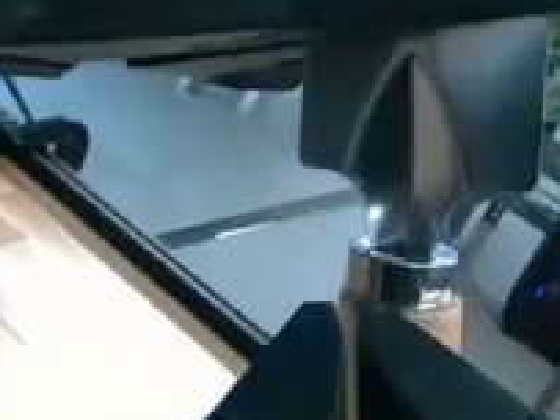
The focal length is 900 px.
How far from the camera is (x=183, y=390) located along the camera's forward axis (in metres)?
0.573

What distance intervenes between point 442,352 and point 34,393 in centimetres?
45.9

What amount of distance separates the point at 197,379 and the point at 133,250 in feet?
0.432

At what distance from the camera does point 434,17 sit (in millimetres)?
111

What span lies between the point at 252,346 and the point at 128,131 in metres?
2.547

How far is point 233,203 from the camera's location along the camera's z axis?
9.686 ft

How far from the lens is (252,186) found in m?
3.130

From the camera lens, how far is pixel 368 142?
125mm

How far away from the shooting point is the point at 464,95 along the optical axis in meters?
0.121

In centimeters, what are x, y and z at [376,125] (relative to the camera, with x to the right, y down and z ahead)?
(1.3, -1.2, 12.4)

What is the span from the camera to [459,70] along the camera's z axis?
0.394ft

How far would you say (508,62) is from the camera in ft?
0.399

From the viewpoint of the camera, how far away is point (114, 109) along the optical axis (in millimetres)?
3216

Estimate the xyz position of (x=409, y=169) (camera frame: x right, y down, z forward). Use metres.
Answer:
(0.018, -0.006, 0.123)

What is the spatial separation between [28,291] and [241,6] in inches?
20.12

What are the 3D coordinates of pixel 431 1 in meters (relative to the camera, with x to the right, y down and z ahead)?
(0.018, -0.025, 0.109)

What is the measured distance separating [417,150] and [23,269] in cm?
52.3
